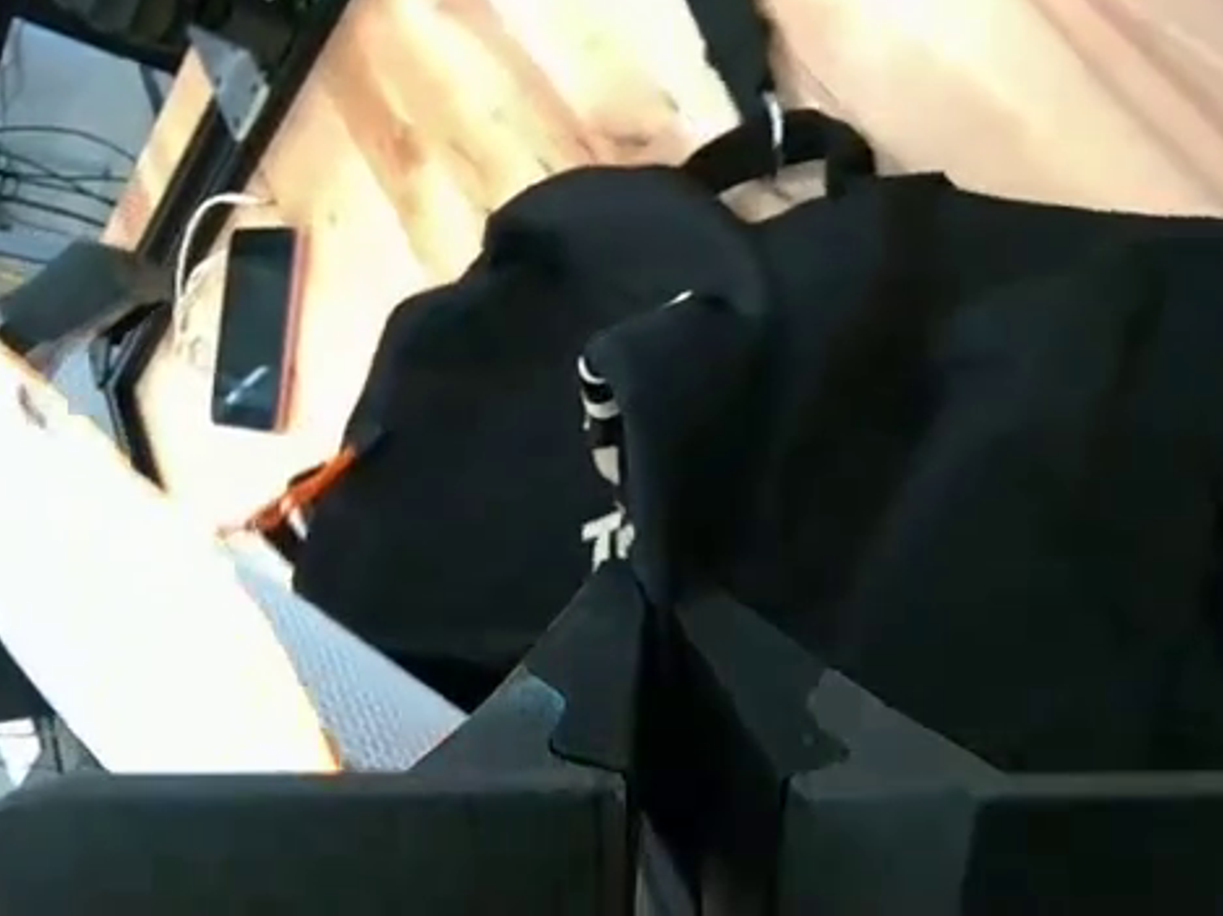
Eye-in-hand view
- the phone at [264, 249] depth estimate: 61 centimeters
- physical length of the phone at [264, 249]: 14 centimeters
